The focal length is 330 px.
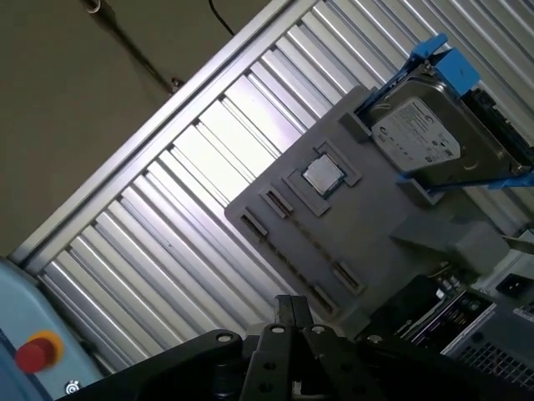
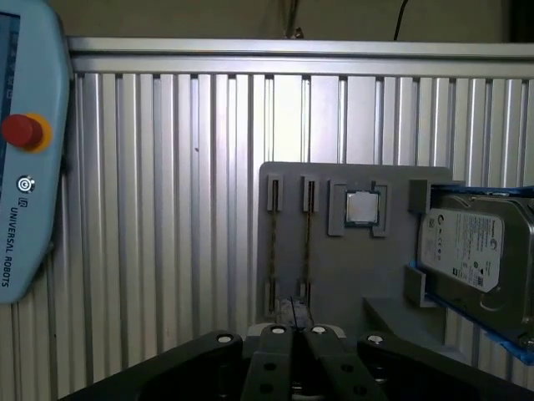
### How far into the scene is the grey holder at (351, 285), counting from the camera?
roughly 35.5 cm

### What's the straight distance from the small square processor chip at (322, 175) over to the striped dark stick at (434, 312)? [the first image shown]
roughly 16.4 cm

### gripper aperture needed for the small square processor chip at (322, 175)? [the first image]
roughly 3.5 cm

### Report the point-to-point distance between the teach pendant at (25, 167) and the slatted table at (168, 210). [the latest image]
roughly 13.8 cm

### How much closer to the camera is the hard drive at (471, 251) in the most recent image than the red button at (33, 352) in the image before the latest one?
4.0 cm

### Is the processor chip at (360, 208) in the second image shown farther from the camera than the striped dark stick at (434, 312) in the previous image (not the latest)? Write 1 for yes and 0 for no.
1

